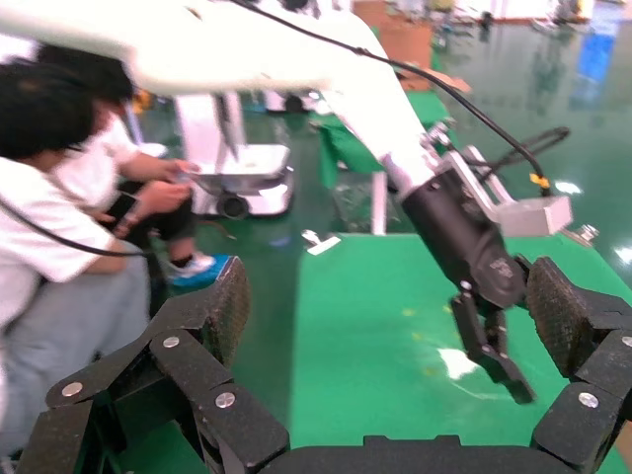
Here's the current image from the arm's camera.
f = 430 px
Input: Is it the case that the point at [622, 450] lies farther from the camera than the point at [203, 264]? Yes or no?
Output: no
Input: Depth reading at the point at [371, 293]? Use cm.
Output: 75 cm
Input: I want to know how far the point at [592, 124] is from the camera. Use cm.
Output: 256 cm
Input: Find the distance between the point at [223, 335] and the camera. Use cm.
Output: 12 cm
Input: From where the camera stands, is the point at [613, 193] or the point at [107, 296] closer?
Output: the point at [107, 296]
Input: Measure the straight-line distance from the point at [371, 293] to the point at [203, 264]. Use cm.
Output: 135 cm
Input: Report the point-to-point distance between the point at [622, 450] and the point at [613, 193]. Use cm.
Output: 187 cm
